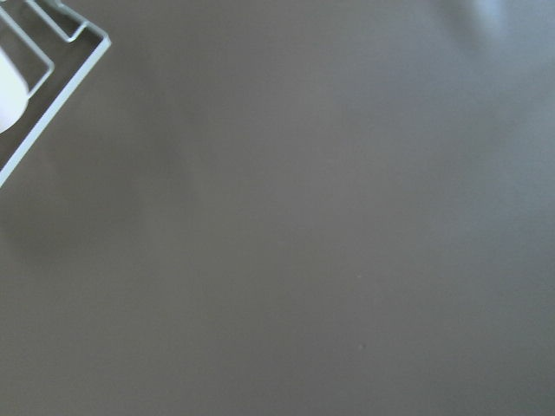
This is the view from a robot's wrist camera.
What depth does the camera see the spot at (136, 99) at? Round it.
0.38m
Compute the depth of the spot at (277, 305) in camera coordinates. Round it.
0.38m
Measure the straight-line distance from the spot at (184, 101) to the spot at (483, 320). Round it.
0.36m
